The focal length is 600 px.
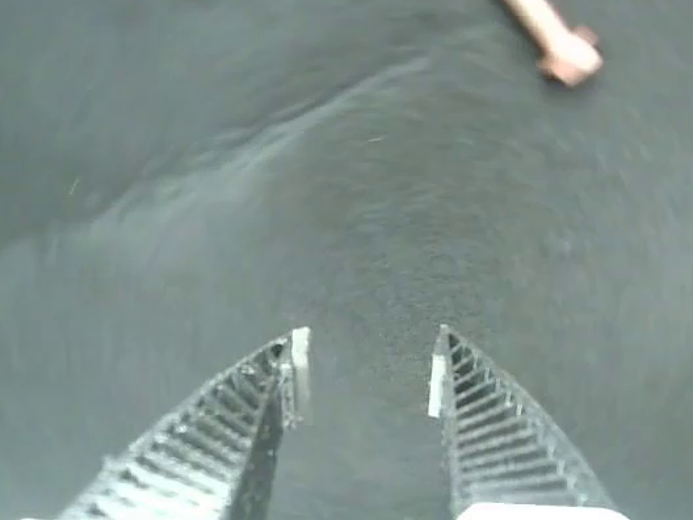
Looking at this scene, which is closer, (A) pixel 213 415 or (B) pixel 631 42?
(A) pixel 213 415

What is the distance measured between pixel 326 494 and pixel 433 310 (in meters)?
0.10

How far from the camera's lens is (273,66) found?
20.9 cm

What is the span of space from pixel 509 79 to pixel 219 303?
0.14 meters

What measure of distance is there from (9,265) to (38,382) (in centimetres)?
5.3

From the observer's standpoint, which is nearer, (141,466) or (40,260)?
(141,466)

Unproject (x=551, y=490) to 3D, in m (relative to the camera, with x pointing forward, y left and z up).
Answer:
(0.087, -0.030, -0.034)

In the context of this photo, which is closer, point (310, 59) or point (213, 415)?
point (213, 415)

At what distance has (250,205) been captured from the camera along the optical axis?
227mm

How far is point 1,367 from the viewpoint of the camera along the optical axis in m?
0.26

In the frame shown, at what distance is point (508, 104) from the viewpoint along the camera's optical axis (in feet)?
0.69

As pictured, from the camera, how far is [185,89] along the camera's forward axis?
213 millimetres

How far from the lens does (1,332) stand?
0.826 feet

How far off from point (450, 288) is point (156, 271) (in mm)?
117

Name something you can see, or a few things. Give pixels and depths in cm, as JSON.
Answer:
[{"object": "loose copper bolt", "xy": [536, 19], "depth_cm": 20.1}]

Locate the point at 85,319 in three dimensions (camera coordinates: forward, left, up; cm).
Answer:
(24.8, 10.7, -2.5)

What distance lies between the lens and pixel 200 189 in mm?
225

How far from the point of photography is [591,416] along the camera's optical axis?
0.838ft
